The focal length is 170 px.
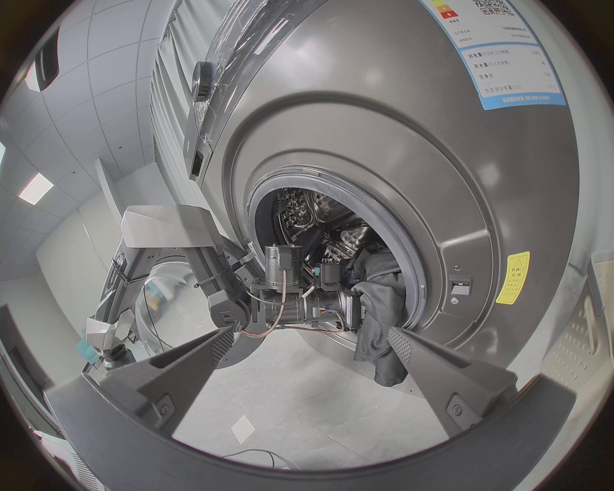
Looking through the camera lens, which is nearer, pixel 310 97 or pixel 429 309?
pixel 310 97

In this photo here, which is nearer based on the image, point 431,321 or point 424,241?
point 424,241

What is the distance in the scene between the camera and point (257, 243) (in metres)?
0.339

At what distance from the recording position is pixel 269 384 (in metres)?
0.565

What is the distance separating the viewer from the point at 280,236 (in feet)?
1.269

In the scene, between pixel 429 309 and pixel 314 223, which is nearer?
pixel 429 309

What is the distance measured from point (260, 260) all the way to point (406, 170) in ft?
1.157

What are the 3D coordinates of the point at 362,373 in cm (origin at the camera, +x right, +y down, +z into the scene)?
(18.1, 42.3, 44.8)

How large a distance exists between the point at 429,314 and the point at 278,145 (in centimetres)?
26.0

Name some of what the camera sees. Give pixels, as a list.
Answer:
- basket wall (586, 332)

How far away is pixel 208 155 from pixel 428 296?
0.397 m

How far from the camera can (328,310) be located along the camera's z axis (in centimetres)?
23.6

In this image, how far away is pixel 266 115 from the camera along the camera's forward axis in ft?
0.468

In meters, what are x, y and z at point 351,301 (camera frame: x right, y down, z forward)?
(0.065, 0.082, 0.230)

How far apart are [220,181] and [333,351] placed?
56.4 centimetres

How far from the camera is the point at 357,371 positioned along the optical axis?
0.459 meters

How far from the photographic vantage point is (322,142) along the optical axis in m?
0.133

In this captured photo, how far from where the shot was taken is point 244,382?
610 mm
